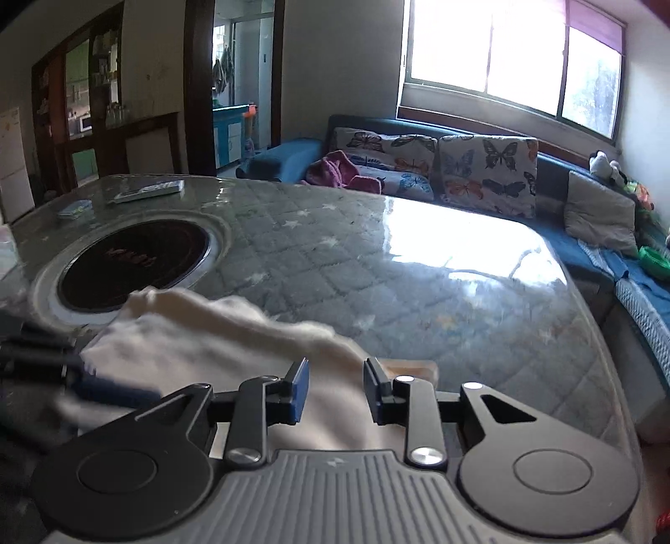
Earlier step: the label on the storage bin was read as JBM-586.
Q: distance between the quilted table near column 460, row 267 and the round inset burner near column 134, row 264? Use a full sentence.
A straight line from the quilted table near column 460, row 267 to the round inset burner near column 134, row 264 would be 0.415 m long.

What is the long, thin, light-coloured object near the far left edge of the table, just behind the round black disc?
It looks like a remote control.

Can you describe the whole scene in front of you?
I'm facing a table with a shiny grey quilted-pattern top, which has a round black disc set into it and a crumpled pale cloth lying on it. Behind the table is a blue sofa with cushions under a bright window. Doorways on the left lead to other rooms.

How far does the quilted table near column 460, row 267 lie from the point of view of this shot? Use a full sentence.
The depth of the quilted table near column 460, row 267 is 0.361 m.

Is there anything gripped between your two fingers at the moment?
No, my fingers are open and don't appear to be gripping anything.

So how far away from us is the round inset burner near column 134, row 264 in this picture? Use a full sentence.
The z-distance from the camera to the round inset burner near column 134, row 264 is 0.342 m.

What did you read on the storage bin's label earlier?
JBM-586

